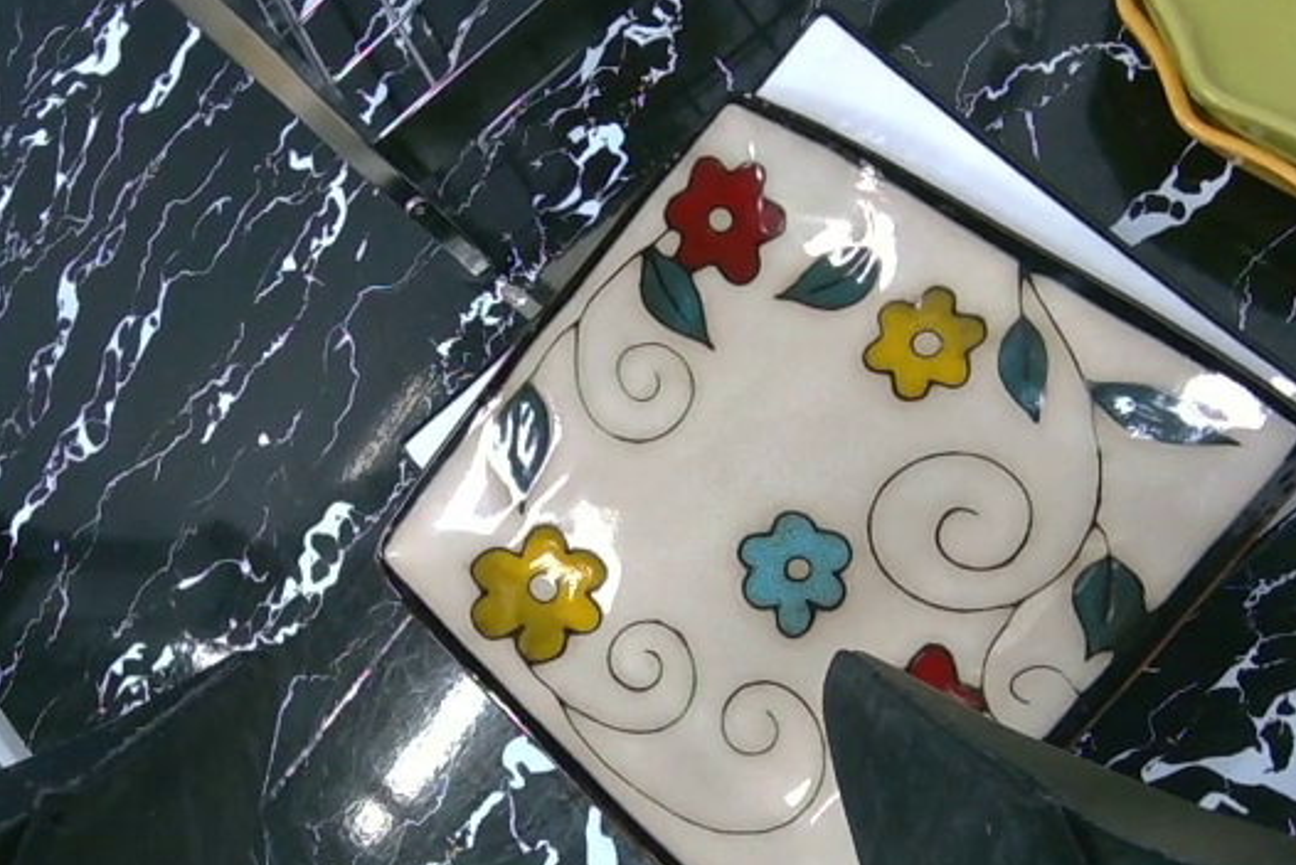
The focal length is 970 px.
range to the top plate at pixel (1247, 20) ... 0.277 m
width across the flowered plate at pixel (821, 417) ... 0.209 m
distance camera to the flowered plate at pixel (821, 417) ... 0.305 m
